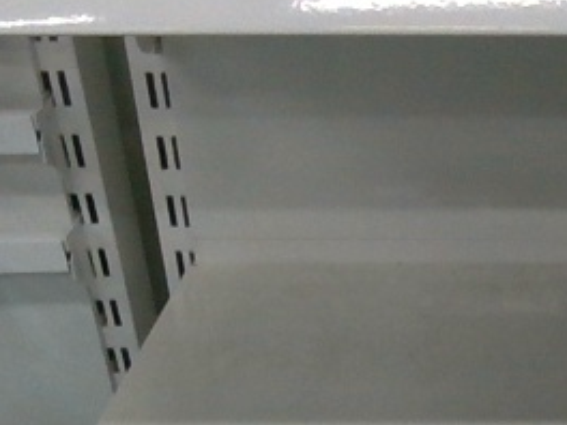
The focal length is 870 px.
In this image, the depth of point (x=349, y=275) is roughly 26.5 in.
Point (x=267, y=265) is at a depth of 27.6 in.
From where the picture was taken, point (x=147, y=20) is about 11.0 in away.
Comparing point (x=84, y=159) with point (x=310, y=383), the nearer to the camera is point (x=310, y=383).
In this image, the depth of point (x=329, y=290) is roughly 25.9 in.
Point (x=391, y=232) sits 26.7 in from the camera.
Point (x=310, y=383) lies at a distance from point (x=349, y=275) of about 5.4 in.
